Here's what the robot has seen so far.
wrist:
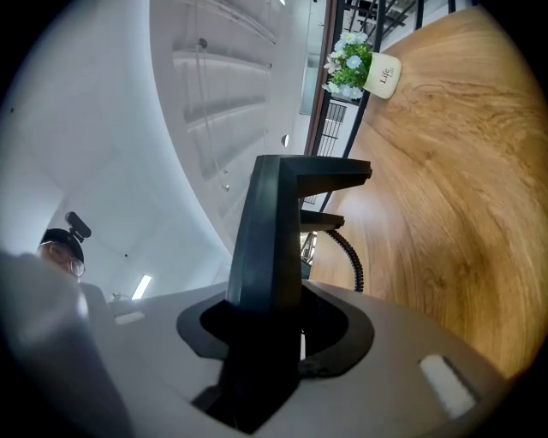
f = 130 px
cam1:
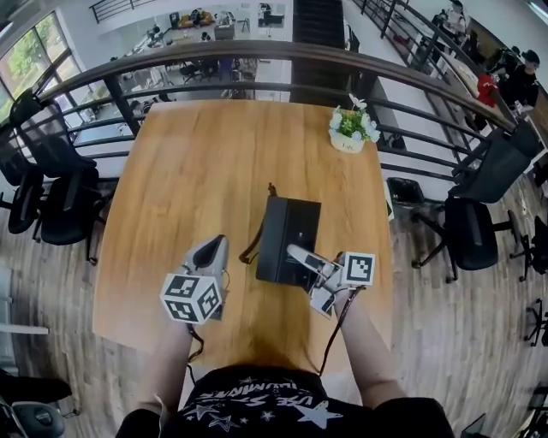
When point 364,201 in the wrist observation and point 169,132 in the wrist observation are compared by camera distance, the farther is point 169,132 in the wrist observation.
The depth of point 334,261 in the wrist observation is 43.9 cm.
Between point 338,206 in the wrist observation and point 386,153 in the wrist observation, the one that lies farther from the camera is point 338,206 in the wrist observation.
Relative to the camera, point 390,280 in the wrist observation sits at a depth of 15.7 cm.
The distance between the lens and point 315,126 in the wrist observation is 61.7 cm.
